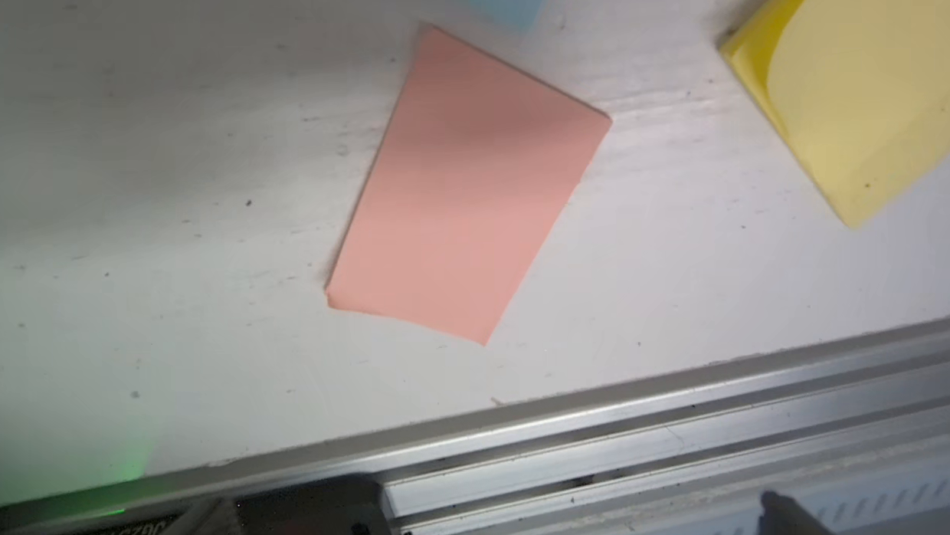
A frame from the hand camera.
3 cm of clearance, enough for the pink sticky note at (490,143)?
nope
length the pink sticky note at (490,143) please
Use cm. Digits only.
7.6
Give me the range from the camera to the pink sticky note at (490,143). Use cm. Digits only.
13.1
